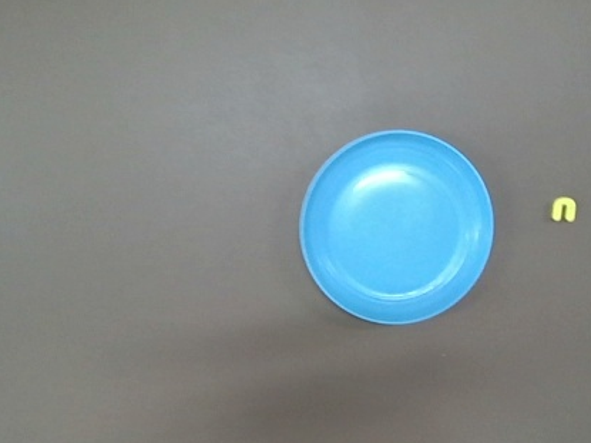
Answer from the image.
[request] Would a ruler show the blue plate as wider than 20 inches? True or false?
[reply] false
